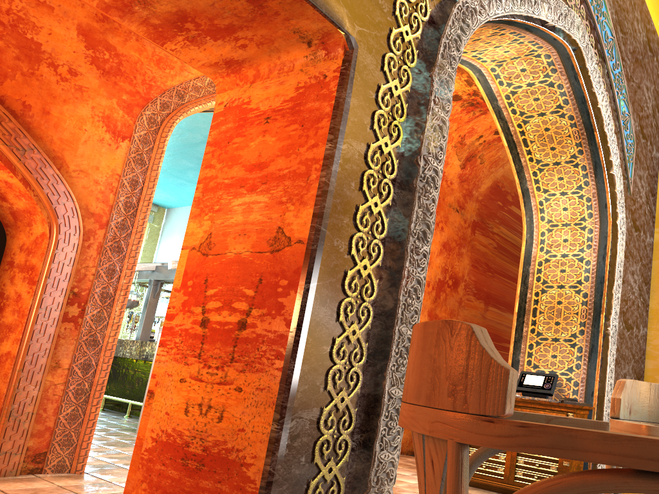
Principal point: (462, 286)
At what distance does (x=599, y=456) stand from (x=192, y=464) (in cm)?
245

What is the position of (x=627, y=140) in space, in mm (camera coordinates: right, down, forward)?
(2078, -1851, 6960)

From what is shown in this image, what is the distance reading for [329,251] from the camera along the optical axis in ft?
8.73

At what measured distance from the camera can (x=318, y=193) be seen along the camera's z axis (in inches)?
105

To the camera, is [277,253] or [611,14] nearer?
[277,253]

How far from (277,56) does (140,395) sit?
26.6 ft

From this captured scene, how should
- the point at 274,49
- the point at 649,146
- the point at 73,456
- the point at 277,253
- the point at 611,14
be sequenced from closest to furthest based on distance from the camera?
the point at 277,253
the point at 274,49
the point at 73,456
the point at 611,14
the point at 649,146

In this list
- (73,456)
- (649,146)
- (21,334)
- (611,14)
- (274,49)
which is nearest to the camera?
(274,49)

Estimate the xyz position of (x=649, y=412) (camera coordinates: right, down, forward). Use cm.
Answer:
(79, 53, 229)

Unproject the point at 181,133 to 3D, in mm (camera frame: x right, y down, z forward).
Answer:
(-4413, -2382, 8543)

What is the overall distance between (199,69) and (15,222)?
2.74 meters

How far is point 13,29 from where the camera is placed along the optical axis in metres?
4.19

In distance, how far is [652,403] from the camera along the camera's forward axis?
2.30 meters

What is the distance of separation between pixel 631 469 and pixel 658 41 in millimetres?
8853

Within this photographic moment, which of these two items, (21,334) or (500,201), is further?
(500,201)

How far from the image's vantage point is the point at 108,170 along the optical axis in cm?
477

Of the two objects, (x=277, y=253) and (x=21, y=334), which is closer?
(x=277, y=253)

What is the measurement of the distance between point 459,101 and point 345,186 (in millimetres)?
5815

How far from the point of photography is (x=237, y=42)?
9.61 feet

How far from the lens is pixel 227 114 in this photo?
3250 mm

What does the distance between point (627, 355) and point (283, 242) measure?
5.49 metres

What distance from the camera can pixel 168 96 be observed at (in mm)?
5195

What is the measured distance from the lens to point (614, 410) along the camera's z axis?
6.95ft
